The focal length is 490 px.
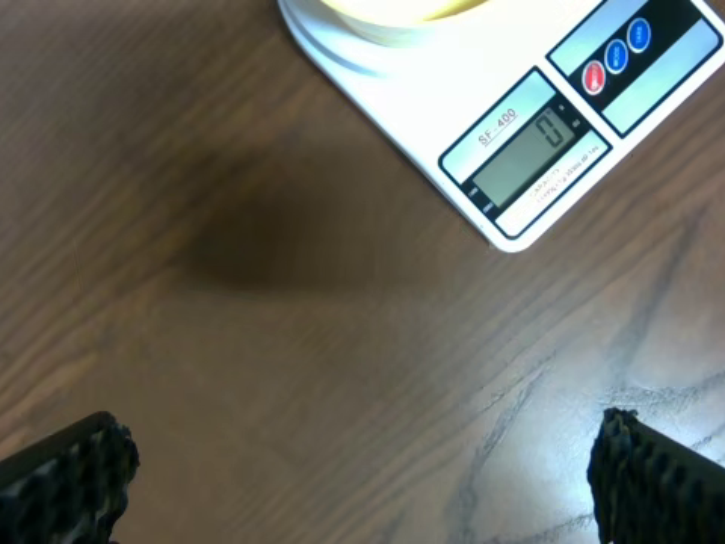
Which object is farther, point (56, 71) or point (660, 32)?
point (56, 71)

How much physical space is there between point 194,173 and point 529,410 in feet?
0.730

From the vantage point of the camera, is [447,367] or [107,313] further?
[107,313]

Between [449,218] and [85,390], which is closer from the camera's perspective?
[449,218]

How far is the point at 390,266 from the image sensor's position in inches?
10.29

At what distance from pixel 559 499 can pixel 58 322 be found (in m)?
0.292

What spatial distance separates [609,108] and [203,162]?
21.4 centimetres

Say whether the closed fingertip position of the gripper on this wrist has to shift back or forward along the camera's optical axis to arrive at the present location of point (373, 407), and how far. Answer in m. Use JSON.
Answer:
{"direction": "forward", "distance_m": 0.164}

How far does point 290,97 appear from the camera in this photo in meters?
0.273

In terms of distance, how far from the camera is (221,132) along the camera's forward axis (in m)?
0.277

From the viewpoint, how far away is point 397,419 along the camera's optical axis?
0.257m

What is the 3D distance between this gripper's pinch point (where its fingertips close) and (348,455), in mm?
176

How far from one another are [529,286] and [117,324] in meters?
0.229

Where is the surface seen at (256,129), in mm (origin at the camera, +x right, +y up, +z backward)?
(-59, 80, -275)

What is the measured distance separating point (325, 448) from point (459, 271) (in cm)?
11.8

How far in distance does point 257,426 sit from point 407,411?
8.2 centimetres

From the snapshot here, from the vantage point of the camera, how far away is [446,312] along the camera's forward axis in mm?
256

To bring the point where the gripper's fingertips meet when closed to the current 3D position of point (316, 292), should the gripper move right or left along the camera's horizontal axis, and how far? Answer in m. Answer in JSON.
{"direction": "left", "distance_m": 0.025}

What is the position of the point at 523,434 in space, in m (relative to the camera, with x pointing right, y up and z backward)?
(0.082, -0.083, -0.249)

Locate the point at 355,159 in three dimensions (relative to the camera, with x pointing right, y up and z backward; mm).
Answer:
(-4, 61, -266)

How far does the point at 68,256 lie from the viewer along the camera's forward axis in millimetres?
286

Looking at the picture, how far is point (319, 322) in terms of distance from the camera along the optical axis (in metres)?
0.265

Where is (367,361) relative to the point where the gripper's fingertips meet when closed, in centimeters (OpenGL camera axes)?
(0.3, -1.4, -16.5)

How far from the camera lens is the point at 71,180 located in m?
0.288

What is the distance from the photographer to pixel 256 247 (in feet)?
0.890
